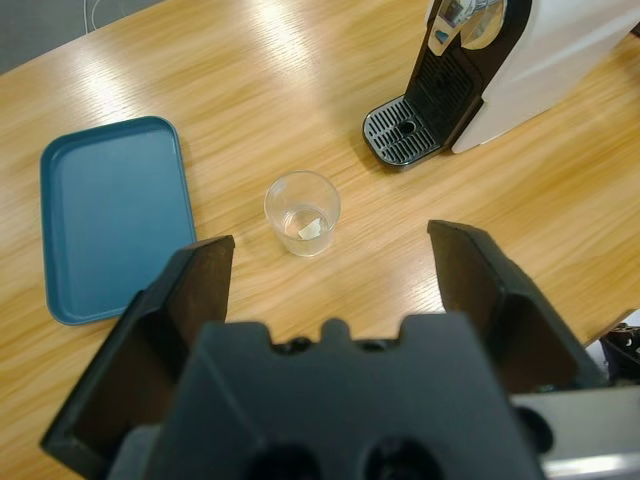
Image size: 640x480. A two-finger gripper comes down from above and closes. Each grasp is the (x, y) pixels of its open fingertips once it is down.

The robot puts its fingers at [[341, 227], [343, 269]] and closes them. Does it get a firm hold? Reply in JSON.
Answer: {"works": false, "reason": "blocked"}

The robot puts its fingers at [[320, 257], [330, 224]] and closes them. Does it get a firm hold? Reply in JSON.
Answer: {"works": false, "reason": "blocked"}

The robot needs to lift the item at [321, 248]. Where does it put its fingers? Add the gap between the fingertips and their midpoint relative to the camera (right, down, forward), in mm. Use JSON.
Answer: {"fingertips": [[301, 259], [303, 234]], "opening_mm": 27, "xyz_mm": [-26, -14, 318]}

